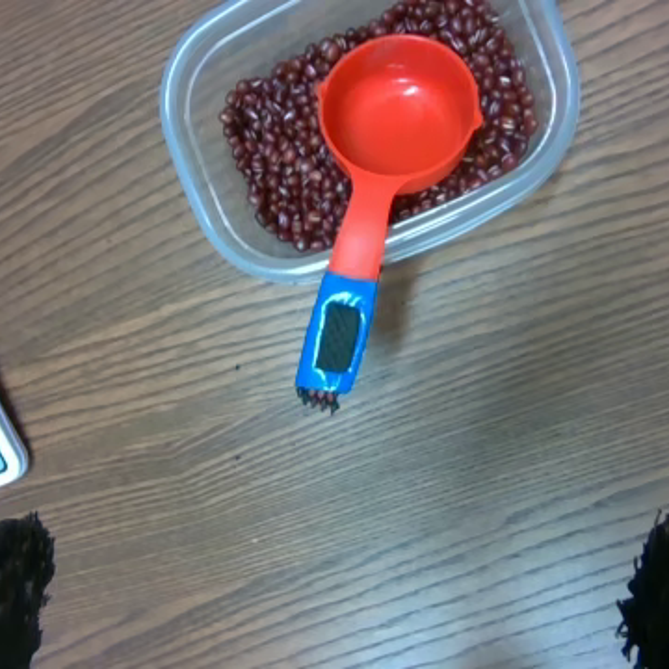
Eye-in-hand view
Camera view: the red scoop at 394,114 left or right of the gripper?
right

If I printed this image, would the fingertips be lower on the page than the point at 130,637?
no

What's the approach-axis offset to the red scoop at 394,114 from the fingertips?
about 8.4 inches

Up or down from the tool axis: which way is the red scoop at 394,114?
up

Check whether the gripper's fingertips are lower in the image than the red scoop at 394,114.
yes

